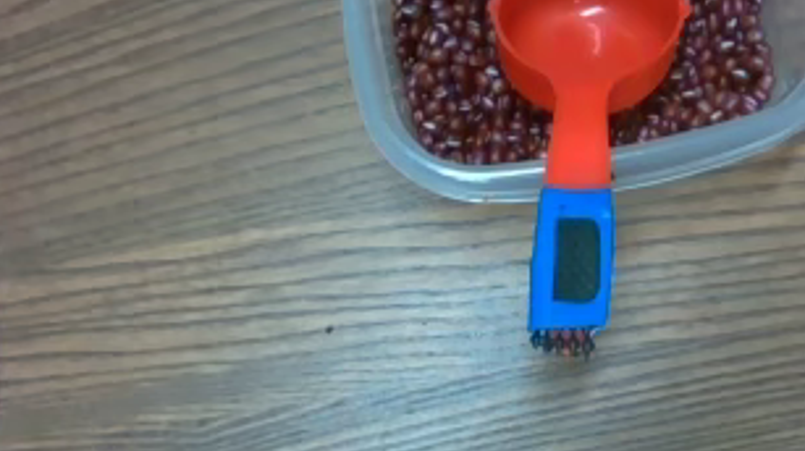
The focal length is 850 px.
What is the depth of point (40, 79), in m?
0.361
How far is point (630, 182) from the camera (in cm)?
27.1
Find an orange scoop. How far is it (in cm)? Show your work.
Pixel: (588, 6)
Edges: (494, 19), (646, 95)
Apparent span = √((646 - 494)² + (95 - 19)²) = 170 px
Real span ≈ 6.0 cm
Depth = focal length × real span / apparent span = 850 × 6.0 / 170 = 30.0 cm
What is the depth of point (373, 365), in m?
0.337
